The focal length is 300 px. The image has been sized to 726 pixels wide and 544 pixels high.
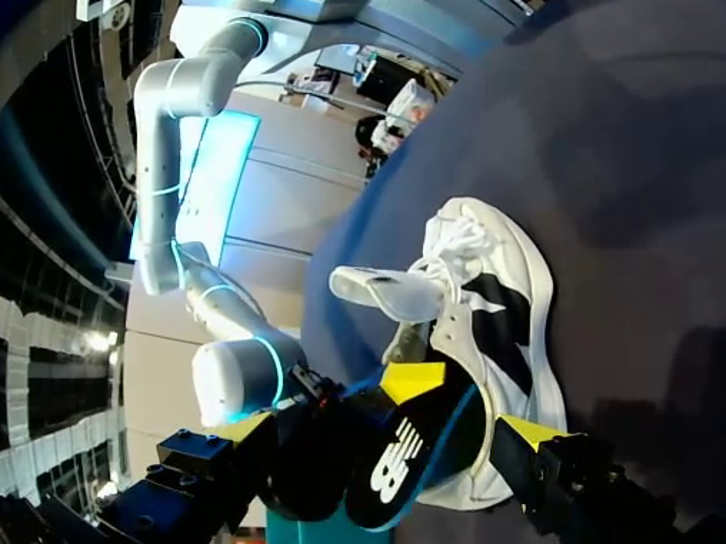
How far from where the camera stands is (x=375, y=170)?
275.3 cm

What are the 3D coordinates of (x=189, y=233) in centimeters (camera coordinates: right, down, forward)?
(-109.8, -26.9, 168.2)

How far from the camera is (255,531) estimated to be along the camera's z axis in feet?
8.74

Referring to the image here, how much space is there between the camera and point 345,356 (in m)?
0.62

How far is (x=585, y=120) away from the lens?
207 millimetres

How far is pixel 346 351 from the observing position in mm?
618

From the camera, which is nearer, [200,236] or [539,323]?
[539,323]

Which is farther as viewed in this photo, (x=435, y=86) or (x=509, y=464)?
(x=435, y=86)

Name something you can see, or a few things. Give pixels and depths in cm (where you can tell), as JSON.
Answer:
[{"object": "insole", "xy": [396, 464]}, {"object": "shoe", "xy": [496, 299], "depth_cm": 20.8}]

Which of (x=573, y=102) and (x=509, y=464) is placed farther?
(x=573, y=102)

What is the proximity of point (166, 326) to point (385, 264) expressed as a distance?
2.03 meters

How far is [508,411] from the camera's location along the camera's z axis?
0.16 meters

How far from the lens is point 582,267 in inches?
7.81

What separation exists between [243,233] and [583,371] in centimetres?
232.9

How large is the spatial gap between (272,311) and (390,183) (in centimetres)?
183.4

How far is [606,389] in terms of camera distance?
0.497 ft

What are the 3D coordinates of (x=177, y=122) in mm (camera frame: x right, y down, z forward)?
(-349, -290, 439)

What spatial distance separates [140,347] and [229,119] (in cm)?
170.0
